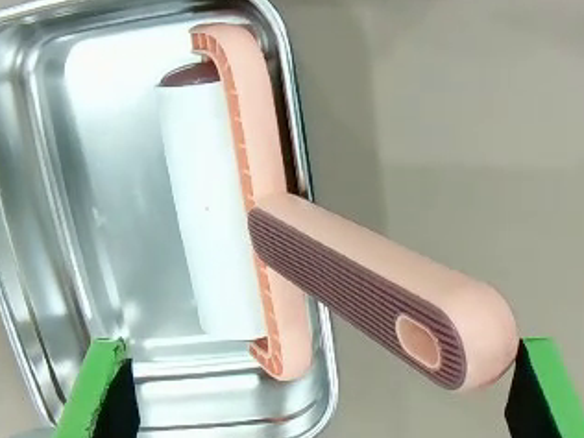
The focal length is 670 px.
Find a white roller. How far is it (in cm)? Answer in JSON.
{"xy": [193, 111], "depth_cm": 22.4}
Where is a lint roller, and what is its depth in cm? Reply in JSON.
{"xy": [444, 320], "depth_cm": 14.2}
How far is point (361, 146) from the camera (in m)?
0.278
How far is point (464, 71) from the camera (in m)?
0.269
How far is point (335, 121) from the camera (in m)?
0.275
